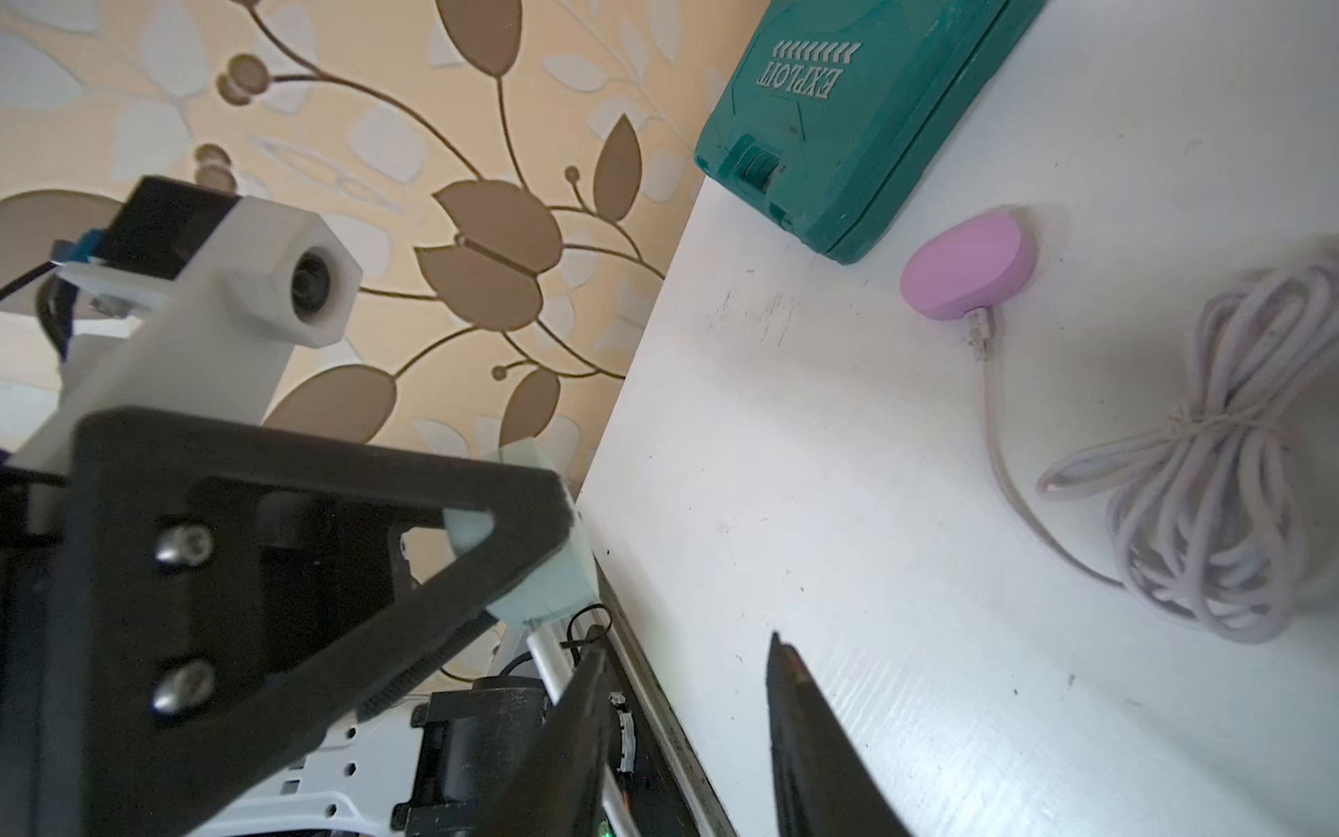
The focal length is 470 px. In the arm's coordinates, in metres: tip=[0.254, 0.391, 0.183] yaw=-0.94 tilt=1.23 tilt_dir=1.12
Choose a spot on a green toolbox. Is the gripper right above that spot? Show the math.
Green toolbox: at (858, 79)
Spot straight below the gripper: (1030, 691)
Offset right in the image ≈ 0.025 m (measured in the arm's xy plane; from this camera angle, the point appears left of the landing spot)
Offset up in the image ≈ 0.305 m
Image right, in the arm's axes = (cos(yaw), sin(yaw)) = (cos(-0.94), sin(-0.94)) = (0.590, -0.808)
Image up, in the arm's axes = (-sin(yaw), cos(yaw)) = (0.808, 0.590)
Move = offset right × image right + offset up × image up = 0.025 × (0.590, -0.808) + 0.305 × (0.808, 0.590) = (0.261, 0.160) m
New position = tip + move = (0.254, 0.391) + (0.261, 0.160) = (0.515, 0.551) m
Distance to move = √(0.261² + 0.160²) = 0.306 m
Lined up (within 0.02 m)? 0.306 ≥ 0.02, so no
